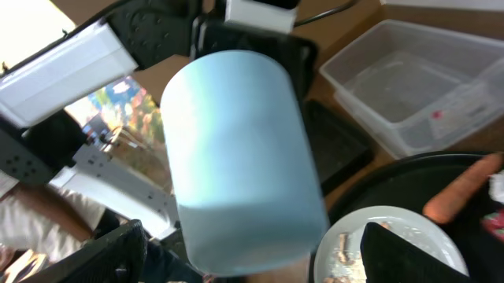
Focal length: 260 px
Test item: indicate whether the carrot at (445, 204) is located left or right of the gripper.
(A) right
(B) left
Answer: A
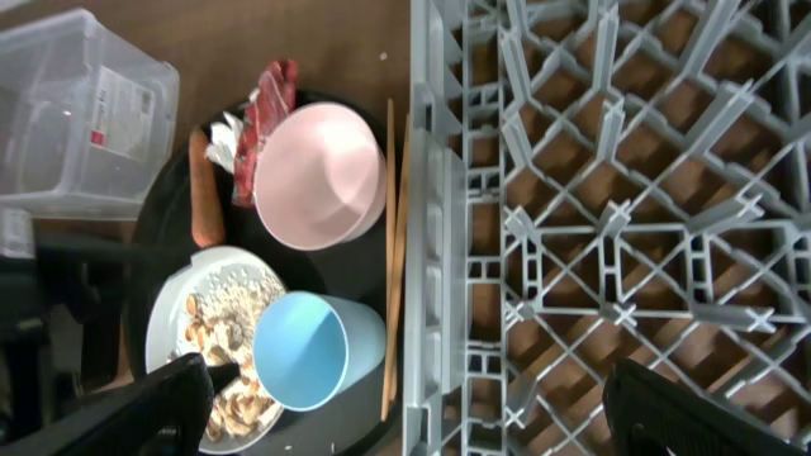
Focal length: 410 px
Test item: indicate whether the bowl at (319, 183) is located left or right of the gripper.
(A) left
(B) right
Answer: A
